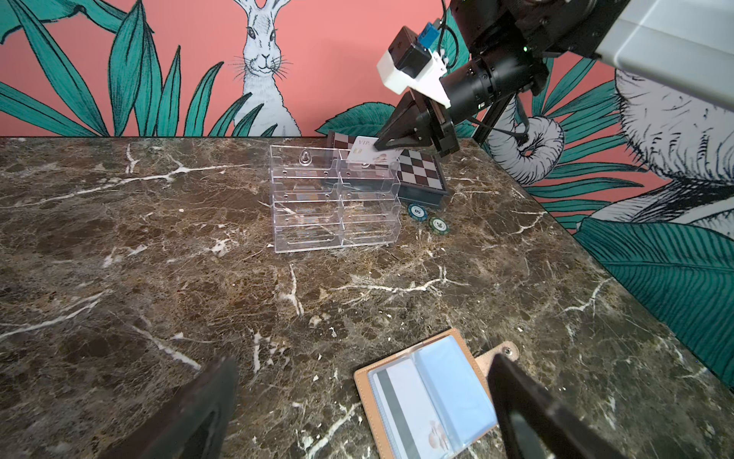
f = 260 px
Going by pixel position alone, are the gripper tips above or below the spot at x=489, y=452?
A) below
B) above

B

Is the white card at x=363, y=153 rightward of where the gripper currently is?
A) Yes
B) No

A

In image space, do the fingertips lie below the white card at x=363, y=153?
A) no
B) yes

B

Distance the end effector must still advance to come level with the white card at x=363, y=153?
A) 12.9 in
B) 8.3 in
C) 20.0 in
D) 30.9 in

A

